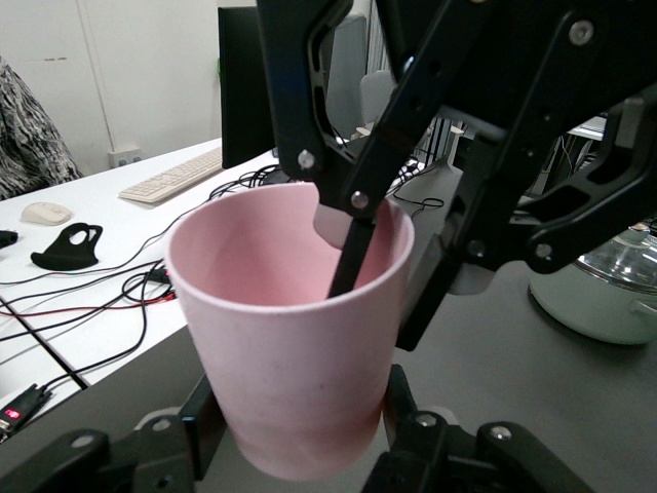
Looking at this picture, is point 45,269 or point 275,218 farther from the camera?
point 45,269

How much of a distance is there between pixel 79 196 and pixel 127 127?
137.5 cm

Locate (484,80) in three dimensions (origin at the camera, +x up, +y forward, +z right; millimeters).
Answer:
(43, 101, 39)

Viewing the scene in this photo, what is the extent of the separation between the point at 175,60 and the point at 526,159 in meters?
2.591

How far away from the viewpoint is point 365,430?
0.129 meters

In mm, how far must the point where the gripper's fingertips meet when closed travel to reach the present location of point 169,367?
522

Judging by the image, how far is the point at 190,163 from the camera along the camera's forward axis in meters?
1.231

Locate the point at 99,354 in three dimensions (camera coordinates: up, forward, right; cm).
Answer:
(-16.5, 62.6, -36.9)

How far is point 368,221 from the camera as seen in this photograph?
11.7cm

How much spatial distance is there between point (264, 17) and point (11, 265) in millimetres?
929

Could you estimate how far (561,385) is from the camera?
0.633 metres

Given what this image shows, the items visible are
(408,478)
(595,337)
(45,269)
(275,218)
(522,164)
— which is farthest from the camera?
(45,269)

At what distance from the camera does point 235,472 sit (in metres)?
0.488

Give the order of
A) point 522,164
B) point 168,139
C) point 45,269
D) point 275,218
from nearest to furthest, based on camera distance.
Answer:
point 522,164 → point 275,218 → point 45,269 → point 168,139

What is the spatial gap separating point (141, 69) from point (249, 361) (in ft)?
8.175

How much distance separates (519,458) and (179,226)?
0.109 meters

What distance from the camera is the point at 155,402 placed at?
1.842 ft

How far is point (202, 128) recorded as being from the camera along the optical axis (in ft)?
8.499

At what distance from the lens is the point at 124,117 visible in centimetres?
217.1

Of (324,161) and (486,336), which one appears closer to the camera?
(324,161)

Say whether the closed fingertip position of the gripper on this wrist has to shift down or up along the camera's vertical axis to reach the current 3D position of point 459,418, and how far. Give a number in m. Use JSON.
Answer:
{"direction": "down", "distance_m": 0.180}

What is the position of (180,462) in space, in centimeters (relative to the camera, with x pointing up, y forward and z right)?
(-4.8, 9.0, -3.5)

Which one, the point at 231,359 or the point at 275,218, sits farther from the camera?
the point at 275,218

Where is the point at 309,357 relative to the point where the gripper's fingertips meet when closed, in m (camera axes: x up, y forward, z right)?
(0.038, -0.073, 0.005)

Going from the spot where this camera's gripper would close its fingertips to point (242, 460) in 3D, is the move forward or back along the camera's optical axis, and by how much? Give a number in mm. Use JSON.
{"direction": "forward", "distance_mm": 337}

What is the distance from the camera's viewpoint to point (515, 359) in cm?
67.1

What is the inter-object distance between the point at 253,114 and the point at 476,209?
2.808 feet
